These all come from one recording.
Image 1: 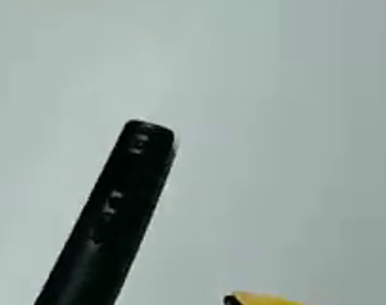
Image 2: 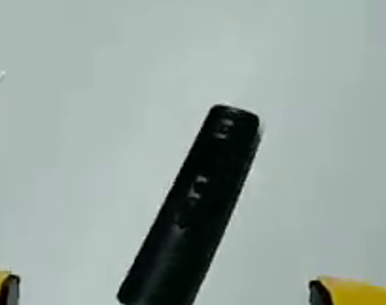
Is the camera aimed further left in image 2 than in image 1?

Yes.

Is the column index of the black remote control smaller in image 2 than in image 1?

No.

